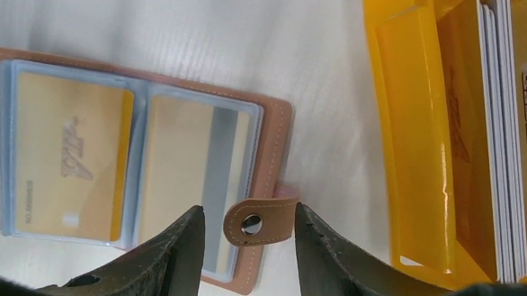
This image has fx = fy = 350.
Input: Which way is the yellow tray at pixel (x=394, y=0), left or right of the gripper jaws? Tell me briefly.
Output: To line up with the yellow tray at pixel (x=394, y=0), the gripper must shift right.
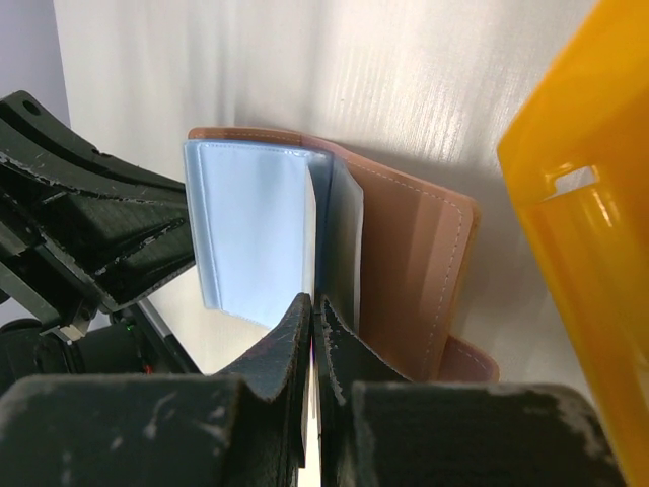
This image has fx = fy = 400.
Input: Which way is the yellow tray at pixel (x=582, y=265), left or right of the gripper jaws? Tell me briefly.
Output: To line up with the yellow tray at pixel (x=582, y=265), the gripper must shift right.
